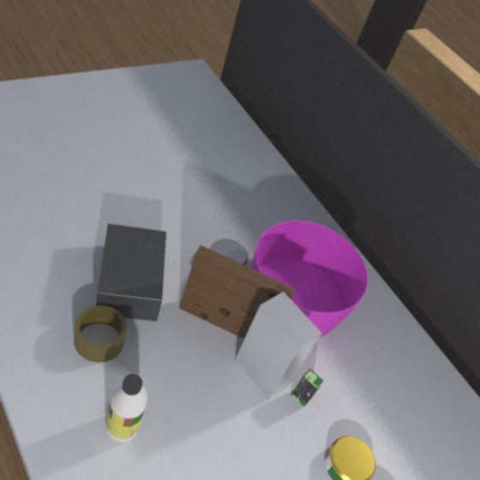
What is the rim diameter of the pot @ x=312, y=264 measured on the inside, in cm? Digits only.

23.5

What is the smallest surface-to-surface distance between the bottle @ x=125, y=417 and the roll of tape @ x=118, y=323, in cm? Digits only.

9.9

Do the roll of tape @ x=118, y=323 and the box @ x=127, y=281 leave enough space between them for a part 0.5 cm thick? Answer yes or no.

Yes

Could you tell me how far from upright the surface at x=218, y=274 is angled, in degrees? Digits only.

0

